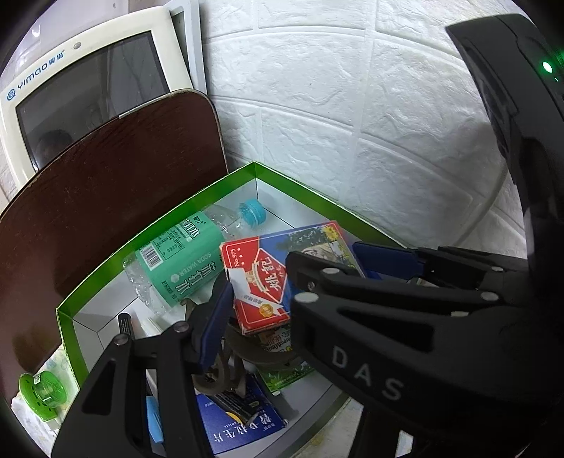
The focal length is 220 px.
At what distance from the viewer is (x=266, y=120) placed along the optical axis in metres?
0.188

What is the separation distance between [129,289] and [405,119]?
28.3cm

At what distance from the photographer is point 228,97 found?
0.197 m

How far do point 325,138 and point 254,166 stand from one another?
10.2 centimetres

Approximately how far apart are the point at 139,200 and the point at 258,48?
0.569ft

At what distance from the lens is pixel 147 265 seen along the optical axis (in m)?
0.150

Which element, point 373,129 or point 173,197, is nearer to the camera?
point 373,129

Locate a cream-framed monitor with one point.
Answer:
(88,81)

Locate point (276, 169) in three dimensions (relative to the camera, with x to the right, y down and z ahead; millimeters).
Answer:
(-6, -66, 224)

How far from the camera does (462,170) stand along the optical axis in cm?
9.8

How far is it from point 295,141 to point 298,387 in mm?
216

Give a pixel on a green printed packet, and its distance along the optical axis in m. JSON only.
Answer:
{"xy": [286, 373], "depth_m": 0.139}

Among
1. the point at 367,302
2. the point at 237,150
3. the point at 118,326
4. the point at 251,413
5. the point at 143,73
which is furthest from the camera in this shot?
the point at 237,150

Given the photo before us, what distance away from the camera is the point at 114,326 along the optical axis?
0.166 metres

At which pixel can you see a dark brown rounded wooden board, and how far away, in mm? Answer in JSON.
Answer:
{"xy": [106, 197], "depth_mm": 137}

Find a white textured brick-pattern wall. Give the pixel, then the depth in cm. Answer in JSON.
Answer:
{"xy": [353, 123], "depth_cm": 13.6}

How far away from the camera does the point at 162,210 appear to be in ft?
0.632

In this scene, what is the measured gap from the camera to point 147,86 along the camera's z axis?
0.148 m

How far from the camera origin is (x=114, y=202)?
0.145 m

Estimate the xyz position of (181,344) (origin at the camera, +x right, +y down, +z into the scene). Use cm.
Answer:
(-3.6, 4.0, 6.3)

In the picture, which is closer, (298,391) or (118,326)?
(298,391)
